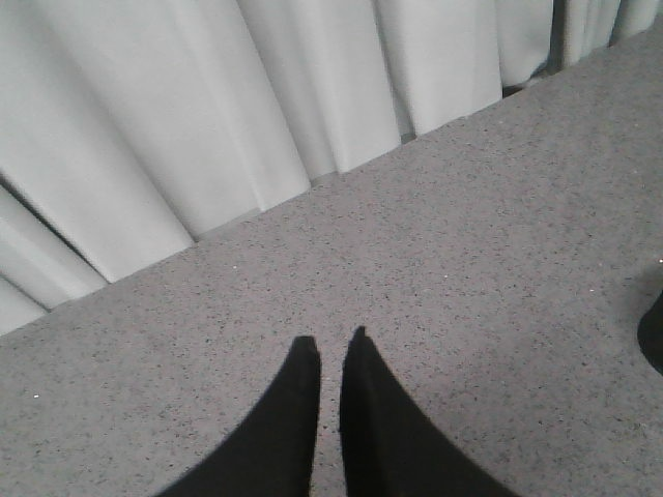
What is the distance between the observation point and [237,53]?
0.465m

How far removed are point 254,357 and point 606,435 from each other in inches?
12.40

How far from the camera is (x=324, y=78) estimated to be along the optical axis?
0.526 metres

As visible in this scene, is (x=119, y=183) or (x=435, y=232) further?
(x=435, y=232)

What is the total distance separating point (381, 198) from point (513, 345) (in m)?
0.226

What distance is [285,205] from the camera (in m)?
0.631

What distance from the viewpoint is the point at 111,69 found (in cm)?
46.5

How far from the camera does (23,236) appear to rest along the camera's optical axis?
499 millimetres

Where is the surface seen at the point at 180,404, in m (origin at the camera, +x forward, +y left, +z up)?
(0.492, 0.145, -0.169)

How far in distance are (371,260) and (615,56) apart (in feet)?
1.502

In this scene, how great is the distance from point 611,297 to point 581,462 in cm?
15.9

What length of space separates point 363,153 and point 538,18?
27.8cm

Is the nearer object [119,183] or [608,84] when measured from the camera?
[119,183]

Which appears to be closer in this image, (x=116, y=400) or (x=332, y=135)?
(x=116, y=400)

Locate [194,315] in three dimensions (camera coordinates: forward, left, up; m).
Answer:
(0.552, 0.149, -0.094)

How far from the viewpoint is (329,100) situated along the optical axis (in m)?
0.550

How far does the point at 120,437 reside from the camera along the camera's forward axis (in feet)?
1.578

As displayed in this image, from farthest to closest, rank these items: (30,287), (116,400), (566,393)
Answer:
(30,287)
(116,400)
(566,393)

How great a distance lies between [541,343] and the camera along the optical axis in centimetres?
47.1

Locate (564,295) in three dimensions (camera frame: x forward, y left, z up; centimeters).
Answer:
(49.6, -22.3, -6.5)

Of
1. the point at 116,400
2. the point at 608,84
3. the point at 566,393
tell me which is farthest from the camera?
the point at 608,84

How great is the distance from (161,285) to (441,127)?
400 mm

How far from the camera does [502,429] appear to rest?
16.93 inches
